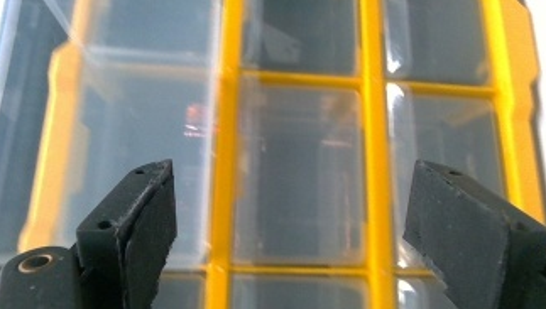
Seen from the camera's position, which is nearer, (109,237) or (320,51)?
(109,237)

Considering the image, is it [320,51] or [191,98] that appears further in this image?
[320,51]

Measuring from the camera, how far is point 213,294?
20.1 cm

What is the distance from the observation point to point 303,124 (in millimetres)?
240

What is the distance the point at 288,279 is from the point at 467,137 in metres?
0.154

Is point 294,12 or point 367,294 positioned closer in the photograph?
point 367,294

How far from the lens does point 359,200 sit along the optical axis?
231 millimetres

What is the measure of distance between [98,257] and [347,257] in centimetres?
17.6

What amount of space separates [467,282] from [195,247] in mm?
157

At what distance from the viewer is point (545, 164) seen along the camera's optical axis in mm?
247

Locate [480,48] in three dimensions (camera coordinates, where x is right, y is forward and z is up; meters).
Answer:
(0.150, 0.271, 0.077)

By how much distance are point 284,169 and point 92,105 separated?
0.408 feet

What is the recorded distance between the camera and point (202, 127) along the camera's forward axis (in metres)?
0.228

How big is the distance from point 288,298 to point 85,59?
190mm

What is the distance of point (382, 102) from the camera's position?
9.59 inches

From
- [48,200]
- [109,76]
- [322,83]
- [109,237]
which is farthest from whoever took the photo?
[322,83]

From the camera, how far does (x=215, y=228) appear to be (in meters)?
0.210

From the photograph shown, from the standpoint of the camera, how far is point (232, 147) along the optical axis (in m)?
0.223

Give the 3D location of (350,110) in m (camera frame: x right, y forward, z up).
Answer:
(0.051, 0.246, 0.029)

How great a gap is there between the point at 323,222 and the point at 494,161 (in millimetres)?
126

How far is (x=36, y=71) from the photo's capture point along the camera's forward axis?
22.1cm

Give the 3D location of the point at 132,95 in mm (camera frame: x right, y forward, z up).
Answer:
(-88, 226, 37)

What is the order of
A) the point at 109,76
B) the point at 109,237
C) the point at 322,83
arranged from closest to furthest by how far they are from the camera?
1. the point at 109,237
2. the point at 109,76
3. the point at 322,83
